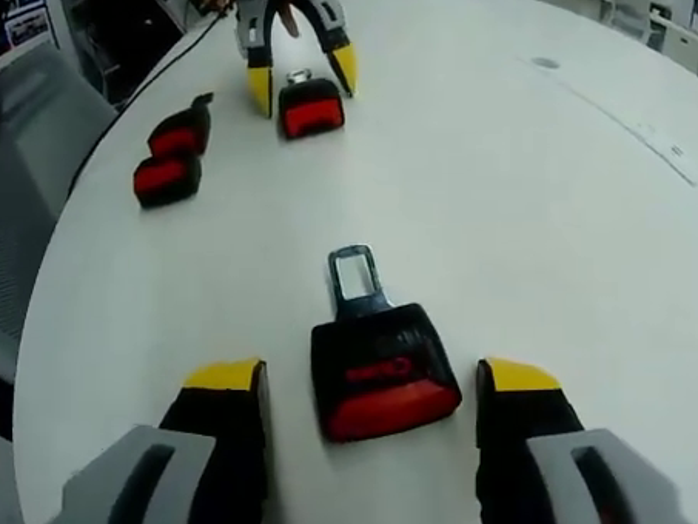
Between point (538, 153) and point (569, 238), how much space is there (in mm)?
86

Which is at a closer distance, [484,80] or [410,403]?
[410,403]

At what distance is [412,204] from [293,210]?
7.5 cm

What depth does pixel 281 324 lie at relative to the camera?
0.158 metres

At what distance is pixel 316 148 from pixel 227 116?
0.140 m

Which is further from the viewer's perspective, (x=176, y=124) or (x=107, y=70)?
(x=107, y=70)

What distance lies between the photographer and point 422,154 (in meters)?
0.224

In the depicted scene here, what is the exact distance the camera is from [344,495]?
10.7 centimetres

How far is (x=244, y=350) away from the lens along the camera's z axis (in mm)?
152

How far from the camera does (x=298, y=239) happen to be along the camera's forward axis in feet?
0.623

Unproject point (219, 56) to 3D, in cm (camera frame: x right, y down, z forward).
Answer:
(-25.5, -38.4, 49.5)

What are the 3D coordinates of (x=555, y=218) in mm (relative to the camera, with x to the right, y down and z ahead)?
(129, -24, 173)

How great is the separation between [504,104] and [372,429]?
29.7cm

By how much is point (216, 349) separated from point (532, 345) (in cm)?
15.4

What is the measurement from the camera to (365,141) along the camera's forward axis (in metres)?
0.243

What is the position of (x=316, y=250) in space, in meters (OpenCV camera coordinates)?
(-0.018, -0.006, 0.183)

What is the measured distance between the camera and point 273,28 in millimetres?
574

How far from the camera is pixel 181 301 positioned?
0.172 metres

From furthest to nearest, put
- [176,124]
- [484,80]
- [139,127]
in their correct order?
1. [139,127]
2. [484,80]
3. [176,124]

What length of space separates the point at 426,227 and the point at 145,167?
8.15 inches

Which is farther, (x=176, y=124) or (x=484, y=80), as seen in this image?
(x=484, y=80)

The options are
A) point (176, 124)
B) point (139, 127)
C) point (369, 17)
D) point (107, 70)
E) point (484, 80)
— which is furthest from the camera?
point (107, 70)

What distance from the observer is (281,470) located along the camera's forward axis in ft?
0.378
